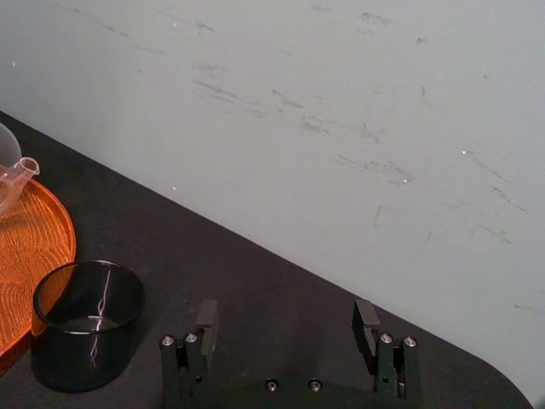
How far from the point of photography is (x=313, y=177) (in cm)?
39.3

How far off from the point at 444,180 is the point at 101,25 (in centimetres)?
44.3

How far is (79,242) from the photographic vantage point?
333 millimetres

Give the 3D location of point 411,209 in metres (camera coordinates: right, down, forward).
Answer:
(0.152, -0.001, 0.371)

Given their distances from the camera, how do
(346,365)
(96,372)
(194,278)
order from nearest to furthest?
(96,372) < (346,365) < (194,278)

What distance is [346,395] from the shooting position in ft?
0.396

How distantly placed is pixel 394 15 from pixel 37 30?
17.72 inches

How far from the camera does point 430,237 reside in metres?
0.375

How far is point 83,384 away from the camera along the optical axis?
21.4cm

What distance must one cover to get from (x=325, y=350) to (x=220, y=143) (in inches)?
10.39

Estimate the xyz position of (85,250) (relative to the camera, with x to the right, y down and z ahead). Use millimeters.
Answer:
(-185, 40, 326)

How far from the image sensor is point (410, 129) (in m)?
0.345

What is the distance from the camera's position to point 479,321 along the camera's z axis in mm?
390

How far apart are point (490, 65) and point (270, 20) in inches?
8.62

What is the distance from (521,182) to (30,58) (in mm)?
625

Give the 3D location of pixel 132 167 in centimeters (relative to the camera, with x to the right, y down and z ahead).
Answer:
(-19.8, -5.9, 46.7)

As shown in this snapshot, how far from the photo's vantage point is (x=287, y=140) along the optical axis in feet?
1.274

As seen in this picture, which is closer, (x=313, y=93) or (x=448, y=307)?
(x=313, y=93)

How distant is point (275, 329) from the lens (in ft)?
1.068

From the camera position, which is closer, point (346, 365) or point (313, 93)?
point (346, 365)

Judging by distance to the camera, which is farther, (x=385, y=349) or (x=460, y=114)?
(x=460, y=114)

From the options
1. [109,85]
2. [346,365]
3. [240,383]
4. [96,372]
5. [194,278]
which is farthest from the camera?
[109,85]

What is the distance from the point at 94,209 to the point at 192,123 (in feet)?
0.502
